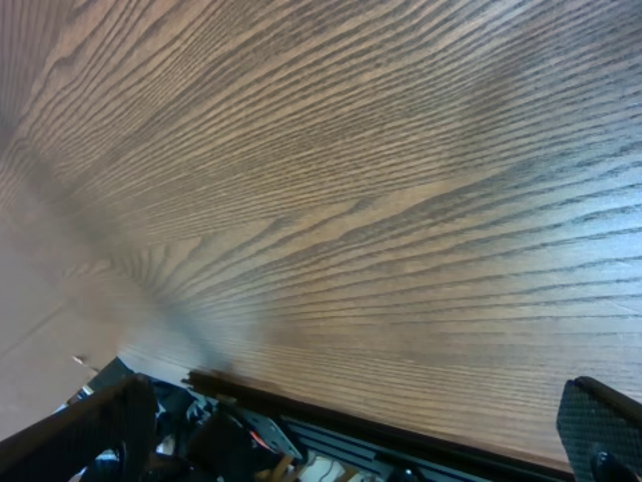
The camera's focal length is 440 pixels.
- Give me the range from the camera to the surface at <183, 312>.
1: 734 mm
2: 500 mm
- 2
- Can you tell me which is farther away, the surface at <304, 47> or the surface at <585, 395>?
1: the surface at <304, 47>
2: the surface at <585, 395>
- 1
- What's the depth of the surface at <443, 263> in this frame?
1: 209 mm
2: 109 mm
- 1
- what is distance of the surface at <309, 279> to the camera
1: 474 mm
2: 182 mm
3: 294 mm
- 3
